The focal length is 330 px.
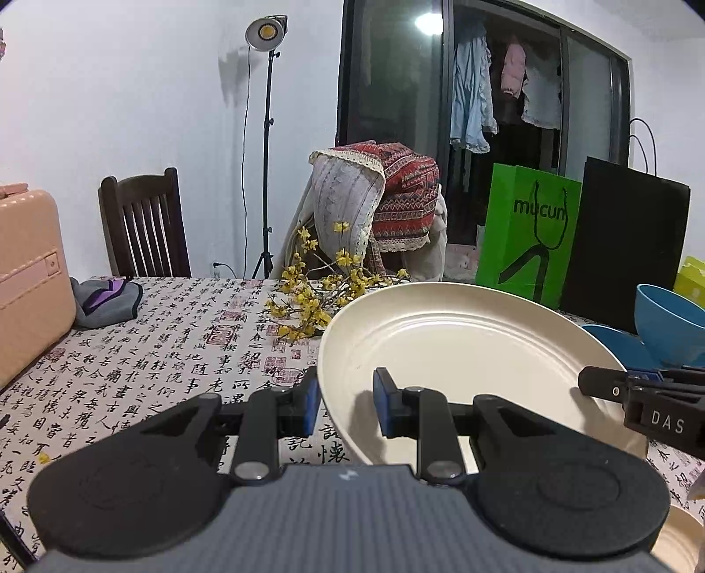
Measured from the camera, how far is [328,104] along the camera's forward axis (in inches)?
65.26

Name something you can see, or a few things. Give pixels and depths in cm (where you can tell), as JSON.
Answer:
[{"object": "pink case", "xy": [26, 282]}, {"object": "grey cloth", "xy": [105, 299], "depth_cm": 48.4}, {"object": "large cream plate", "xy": [462, 352], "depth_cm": 20.6}]

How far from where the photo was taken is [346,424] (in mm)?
135

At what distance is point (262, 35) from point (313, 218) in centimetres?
102.8

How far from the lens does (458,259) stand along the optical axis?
328.8 cm

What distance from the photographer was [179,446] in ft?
0.21

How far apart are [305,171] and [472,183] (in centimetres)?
233.0

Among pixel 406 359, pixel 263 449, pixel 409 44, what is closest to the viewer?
pixel 263 449

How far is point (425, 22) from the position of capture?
5.131ft

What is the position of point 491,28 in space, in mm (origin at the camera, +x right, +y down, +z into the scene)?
(1193, -2239, 1921)

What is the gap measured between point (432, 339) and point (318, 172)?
1.01m

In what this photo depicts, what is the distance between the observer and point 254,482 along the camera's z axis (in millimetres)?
56

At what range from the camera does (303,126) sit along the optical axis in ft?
5.33

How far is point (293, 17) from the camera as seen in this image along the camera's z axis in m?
1.37

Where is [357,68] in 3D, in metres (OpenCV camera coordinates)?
(0.042, -1.365, 1.668)

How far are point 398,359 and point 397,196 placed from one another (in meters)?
0.96

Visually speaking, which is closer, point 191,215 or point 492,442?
point 492,442
